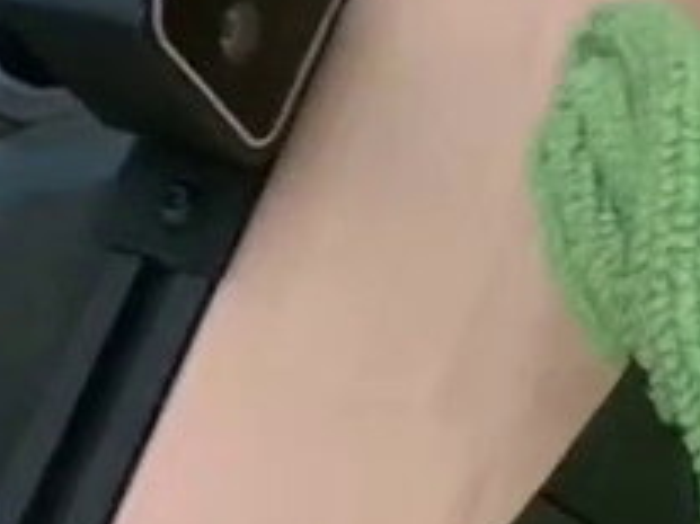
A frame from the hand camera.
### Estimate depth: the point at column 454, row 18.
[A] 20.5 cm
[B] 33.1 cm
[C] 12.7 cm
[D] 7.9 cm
A

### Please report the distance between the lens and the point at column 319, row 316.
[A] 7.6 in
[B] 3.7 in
A

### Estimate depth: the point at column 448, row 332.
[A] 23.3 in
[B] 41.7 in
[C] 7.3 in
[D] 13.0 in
C

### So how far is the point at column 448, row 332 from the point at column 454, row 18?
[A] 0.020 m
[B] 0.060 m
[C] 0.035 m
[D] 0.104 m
B

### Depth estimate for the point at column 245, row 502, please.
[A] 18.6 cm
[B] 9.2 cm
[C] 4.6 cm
A

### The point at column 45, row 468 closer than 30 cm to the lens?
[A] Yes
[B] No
A

